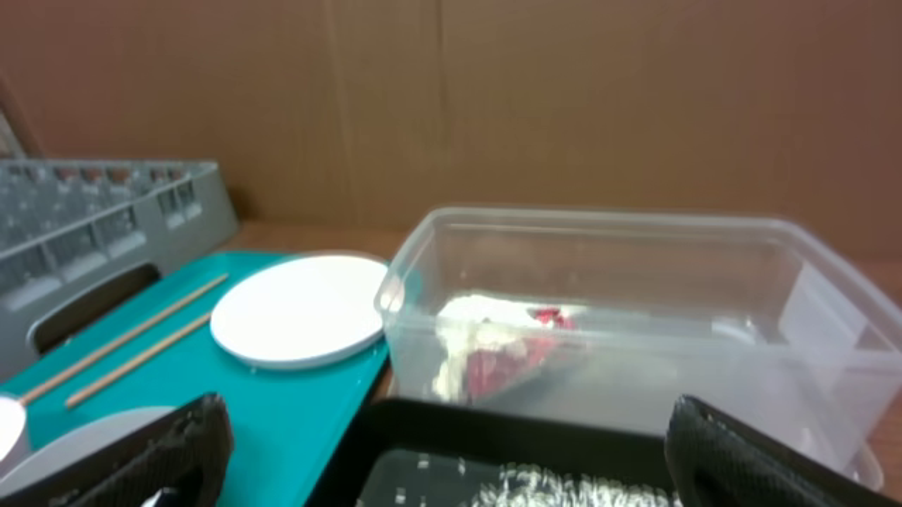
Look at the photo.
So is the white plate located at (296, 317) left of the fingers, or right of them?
From what I can see, left.
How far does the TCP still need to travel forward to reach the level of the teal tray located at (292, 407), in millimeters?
Around 201 millimeters forward.
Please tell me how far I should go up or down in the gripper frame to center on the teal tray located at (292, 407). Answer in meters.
Move 0.189 meters down.
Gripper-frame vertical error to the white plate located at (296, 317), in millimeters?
It's 179 millimeters down.
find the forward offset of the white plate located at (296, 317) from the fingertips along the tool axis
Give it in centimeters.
About 31.6 centimeters.
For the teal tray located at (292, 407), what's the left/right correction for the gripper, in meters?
Roughly 0.122 meters to the left.
